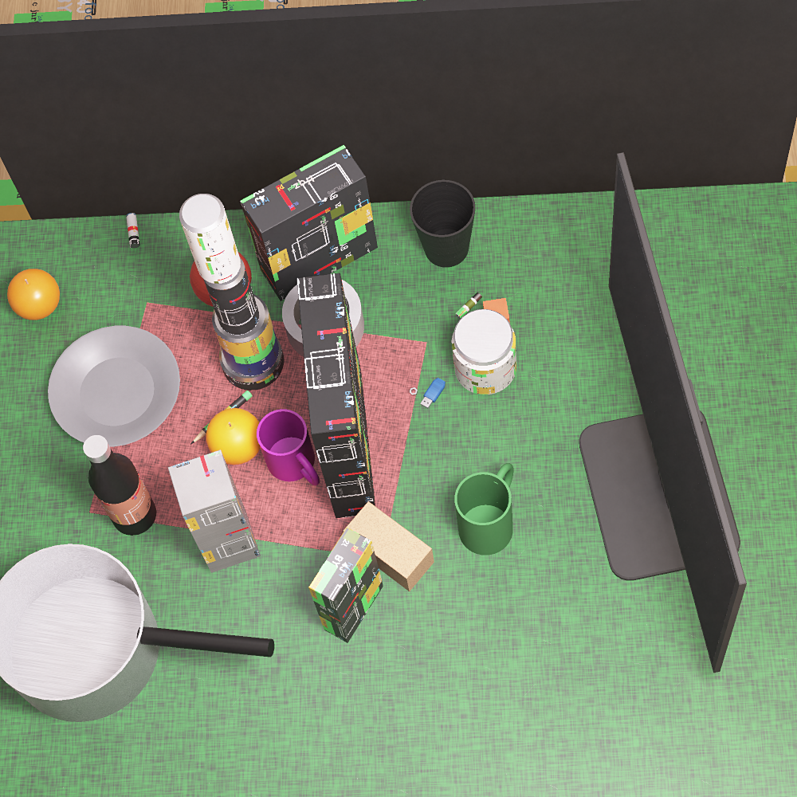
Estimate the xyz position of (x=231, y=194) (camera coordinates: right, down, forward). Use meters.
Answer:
(-0.267, -0.327, 2.980)

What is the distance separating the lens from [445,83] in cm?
270.4

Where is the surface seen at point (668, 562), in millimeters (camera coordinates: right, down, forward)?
(343, 208, 2369)

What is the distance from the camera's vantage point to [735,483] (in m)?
2.417

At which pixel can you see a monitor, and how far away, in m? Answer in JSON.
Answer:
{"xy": [661, 449], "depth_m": 2.284}

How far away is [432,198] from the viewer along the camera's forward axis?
253.5 centimetres

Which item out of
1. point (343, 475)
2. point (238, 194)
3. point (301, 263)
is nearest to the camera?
point (343, 475)

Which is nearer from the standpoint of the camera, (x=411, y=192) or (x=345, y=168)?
(x=345, y=168)

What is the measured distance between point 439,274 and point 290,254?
22.1 cm

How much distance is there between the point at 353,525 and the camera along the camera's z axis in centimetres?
237.3

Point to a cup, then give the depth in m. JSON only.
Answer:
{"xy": [444, 221], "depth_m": 2.583}

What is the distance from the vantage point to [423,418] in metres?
2.487

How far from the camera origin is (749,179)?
296.3 centimetres

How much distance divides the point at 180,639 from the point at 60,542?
287mm

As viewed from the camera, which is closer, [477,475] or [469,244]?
[477,475]

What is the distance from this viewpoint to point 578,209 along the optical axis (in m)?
2.601

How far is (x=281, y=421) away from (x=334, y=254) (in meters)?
0.262

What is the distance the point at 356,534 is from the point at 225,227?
399mm

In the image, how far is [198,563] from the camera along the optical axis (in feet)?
7.959
